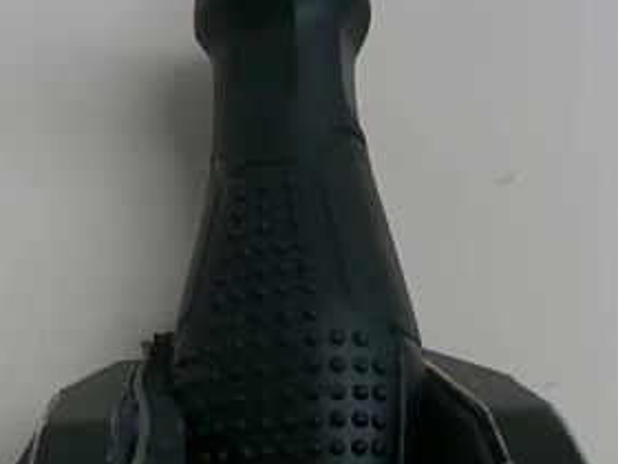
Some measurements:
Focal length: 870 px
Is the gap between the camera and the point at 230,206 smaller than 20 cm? Yep
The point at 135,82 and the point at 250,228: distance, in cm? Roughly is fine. About 4 cm apart.
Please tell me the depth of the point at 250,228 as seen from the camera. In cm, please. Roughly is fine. Somewhere near 9 cm.
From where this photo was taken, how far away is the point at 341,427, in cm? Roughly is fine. 8 cm.
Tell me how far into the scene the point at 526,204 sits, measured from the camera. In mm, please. That's 111 mm.
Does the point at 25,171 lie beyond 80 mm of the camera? Yep
